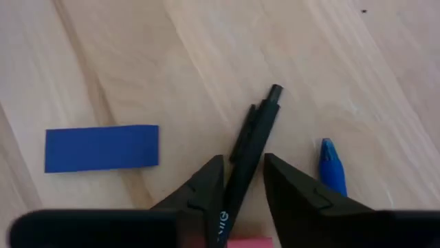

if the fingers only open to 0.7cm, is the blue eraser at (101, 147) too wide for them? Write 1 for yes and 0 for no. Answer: 1
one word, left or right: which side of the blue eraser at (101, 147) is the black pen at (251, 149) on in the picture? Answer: right
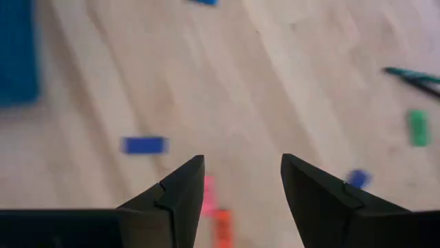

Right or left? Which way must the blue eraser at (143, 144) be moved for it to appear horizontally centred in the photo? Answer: right
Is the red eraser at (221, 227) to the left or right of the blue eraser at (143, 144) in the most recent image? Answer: right
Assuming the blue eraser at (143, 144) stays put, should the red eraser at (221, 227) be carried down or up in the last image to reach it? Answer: up
